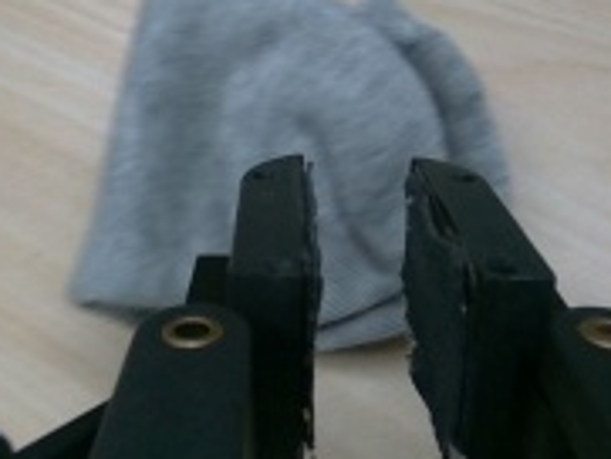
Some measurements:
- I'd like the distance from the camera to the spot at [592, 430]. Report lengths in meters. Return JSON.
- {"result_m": 0.060}
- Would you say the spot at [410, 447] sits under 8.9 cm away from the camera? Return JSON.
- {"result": false}
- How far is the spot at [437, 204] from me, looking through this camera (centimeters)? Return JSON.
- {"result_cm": 8.4}
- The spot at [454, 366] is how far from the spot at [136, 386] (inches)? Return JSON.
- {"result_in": 1.3}
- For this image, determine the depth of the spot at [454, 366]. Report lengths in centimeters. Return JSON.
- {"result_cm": 7.6}
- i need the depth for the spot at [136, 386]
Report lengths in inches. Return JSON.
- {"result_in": 2.4}
